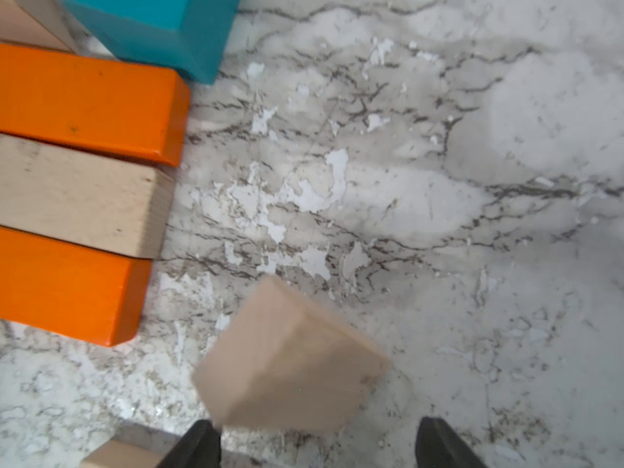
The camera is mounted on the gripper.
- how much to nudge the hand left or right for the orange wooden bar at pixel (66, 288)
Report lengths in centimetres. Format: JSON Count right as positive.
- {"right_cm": -8.0}
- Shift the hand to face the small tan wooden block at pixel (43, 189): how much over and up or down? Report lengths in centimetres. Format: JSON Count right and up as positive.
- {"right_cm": -9.0, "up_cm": 5.7}
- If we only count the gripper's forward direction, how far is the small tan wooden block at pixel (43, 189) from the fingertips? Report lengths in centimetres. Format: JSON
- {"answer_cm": 4.4}
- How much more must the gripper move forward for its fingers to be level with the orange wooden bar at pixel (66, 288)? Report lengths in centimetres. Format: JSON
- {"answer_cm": 2.8}
